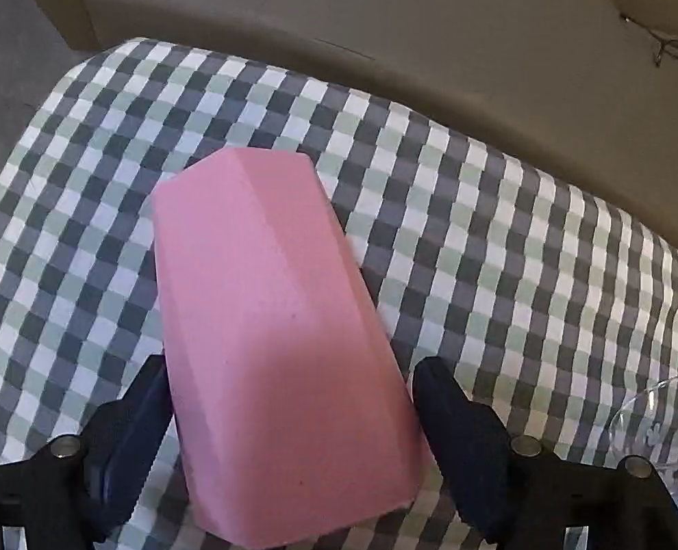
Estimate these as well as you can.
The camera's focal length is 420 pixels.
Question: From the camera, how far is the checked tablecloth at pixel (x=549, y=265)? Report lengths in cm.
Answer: Somewhere near 16.8 cm.

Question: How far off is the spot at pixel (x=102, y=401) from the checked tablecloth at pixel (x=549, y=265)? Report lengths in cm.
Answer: roughly 18.6 cm

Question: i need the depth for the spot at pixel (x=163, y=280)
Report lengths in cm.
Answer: Roughly 10.0 cm from the viewpoint.

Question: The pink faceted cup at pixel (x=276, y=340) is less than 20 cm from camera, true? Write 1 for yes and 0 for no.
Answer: 1

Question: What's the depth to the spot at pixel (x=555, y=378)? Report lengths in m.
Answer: The camera is 0.157 m from the spot at pixel (x=555, y=378).

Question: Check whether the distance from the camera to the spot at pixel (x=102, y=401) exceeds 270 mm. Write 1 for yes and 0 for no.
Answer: 0

